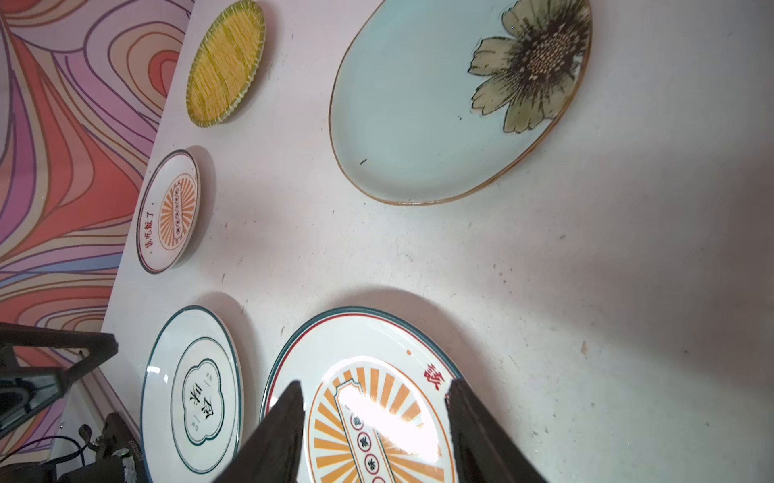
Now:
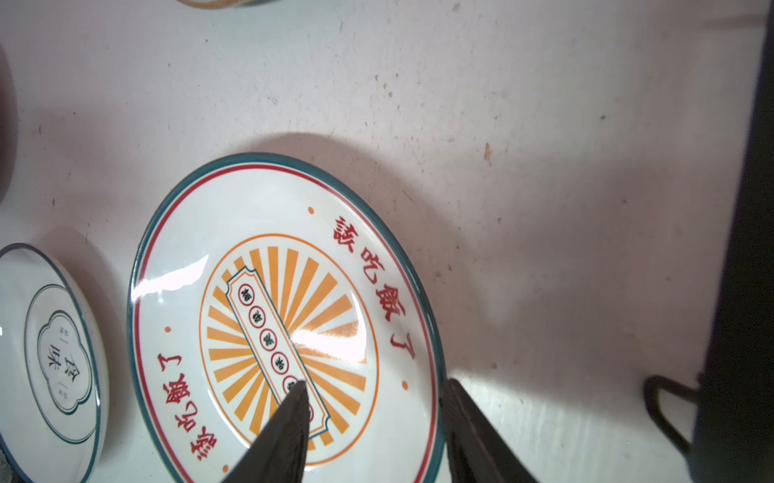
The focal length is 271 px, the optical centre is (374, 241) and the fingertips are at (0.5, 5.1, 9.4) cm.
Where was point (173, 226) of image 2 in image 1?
[308, 339]
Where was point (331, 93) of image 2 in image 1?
[457, 266]
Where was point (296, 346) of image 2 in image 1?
[386, 451]
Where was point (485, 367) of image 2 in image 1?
out of view
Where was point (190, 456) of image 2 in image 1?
out of view
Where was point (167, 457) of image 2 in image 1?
out of view
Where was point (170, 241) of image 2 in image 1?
[303, 349]
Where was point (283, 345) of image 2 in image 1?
[375, 449]
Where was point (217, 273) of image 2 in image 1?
[329, 378]
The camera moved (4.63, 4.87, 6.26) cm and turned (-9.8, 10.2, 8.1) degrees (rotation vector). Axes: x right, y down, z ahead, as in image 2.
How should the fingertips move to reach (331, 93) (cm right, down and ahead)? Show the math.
Same point in image 1: (457, 266)
Lens distortion: small, but non-square pixels can throw off triangulation
Depth ≈ 14.0 cm
Right of the camera ≈ -2.2 cm
Down from the camera ≈ -7.1 cm
From the fingertips = (right, down, depth) - fingertips = (-2.2, -7.1, 14.0) - (0.5, 5.1, 9.4) = (-2.7, -12.2, 4.6) cm
Between the fingers? no
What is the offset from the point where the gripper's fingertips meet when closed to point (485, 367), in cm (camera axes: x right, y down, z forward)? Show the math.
Same point in image 1: out of view, so can't triangulate
Depth ≈ 12.5 cm
Right of the camera ≈ 5.2 cm
Down from the camera ≈ 5.5 cm
From the fingertips = (right, down, depth) - fingertips = (5.2, 5.5, 12.5) - (0.5, 5.1, 9.4) = (4.7, 0.4, 3.1) cm
Between the fingers? no
